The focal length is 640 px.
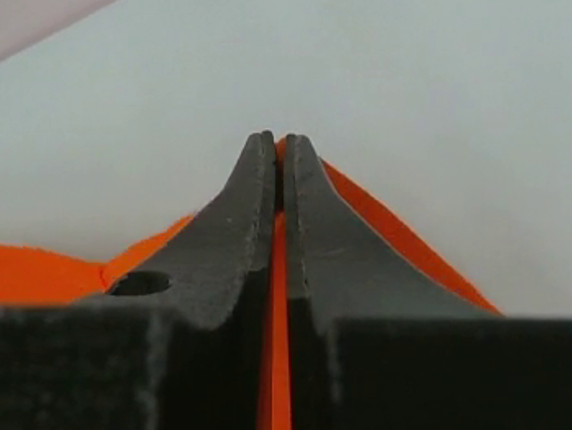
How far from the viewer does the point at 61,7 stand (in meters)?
0.521

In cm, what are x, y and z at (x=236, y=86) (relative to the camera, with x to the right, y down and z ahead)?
(-4.1, -10.3, 51.3)

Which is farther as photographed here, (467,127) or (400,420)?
(467,127)

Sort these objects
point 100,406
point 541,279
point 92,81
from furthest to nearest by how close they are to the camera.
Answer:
point 92,81, point 541,279, point 100,406

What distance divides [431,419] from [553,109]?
0.419m

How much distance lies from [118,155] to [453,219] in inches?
10.78

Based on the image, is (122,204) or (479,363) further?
(122,204)

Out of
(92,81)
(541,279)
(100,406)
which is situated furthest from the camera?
(92,81)

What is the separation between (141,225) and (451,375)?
0.475 metres

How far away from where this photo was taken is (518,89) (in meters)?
0.428

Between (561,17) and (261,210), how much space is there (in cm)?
41.3

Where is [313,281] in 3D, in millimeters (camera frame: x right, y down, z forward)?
(3, 7, 72)

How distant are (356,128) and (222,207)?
1.208 feet

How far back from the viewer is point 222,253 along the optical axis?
3.25 inches

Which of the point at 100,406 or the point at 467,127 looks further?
the point at 467,127

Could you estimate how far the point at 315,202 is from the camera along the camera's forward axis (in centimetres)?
10.1

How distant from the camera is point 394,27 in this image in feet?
1.583

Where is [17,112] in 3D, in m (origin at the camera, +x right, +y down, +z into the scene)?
(-0.243, -0.092, 0.574)

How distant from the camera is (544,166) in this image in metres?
0.402

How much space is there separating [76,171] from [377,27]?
0.271 meters

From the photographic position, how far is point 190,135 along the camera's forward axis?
1.677 ft

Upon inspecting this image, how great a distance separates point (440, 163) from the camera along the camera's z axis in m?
0.428

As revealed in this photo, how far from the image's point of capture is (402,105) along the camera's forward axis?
0.455 m
